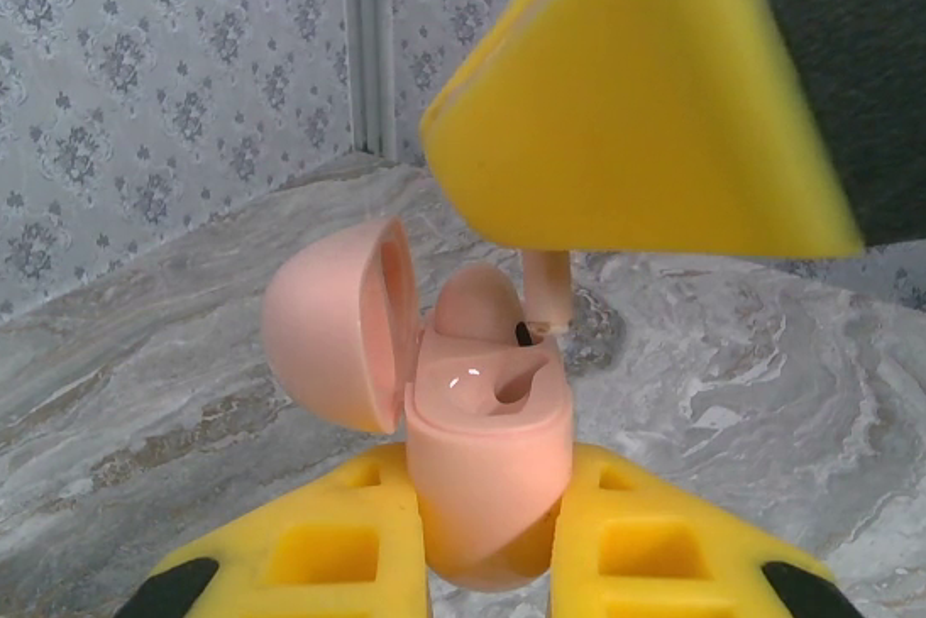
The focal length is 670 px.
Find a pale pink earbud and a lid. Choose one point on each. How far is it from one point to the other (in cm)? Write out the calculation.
Pale pink earbud: at (549, 288), depth ≈ 8.6 cm
Lid: at (334, 344), depth ≈ 7.3 cm
Gap in the image plane ≈ 2.6 cm
Depth gap = 8.6 - 7.3 = 1.3 cm
Total distance = sqrt(gap in the image plane^2 + depth gap^2) = sqrt(2.6^2 + 1.3^2) = 2.9 cm
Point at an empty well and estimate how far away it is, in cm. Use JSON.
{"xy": [512, 380], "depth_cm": 8.3}
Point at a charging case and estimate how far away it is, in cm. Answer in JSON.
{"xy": [486, 454], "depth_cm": 6.9}
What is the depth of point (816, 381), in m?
0.487
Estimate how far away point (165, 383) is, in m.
0.461
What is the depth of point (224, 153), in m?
0.692
